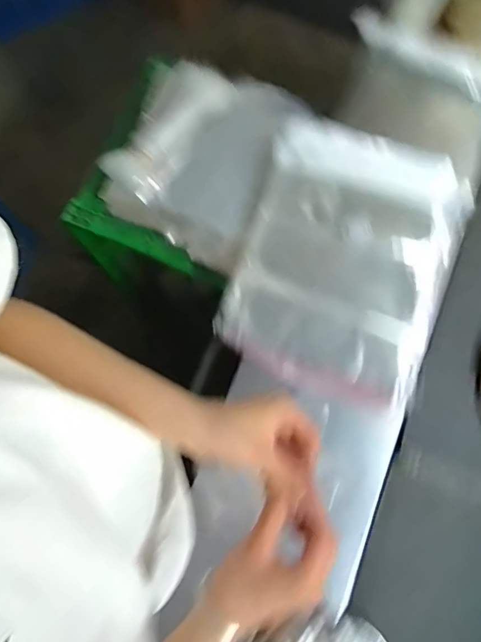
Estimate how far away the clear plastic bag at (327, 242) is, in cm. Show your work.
Endpoints: (377, 136), (295, 386)
Real size ≈ 38.9 cm
Apparent size = √((377 - 295)² + (386 - 136)²) = 263 px
Focal length ≈ 440 px
Depth = focal length × real size / apparent size = 440 × 38.9 / 263 = 65.1 cm
